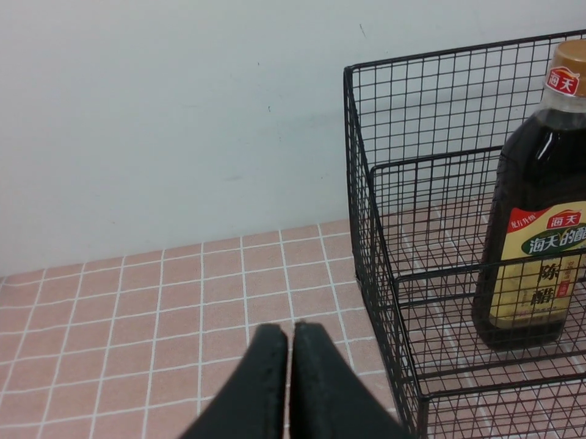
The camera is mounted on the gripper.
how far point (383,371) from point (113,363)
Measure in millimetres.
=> Looks like 264 mm.
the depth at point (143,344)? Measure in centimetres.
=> Roughly 55.6 cm from the viewpoint.
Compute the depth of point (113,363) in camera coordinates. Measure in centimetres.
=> The camera is 54.2 cm from point (113,363).
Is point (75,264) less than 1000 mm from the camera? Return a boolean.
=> true
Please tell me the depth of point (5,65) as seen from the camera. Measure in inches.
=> The depth is 20.1 in.
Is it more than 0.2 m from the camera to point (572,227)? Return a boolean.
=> true
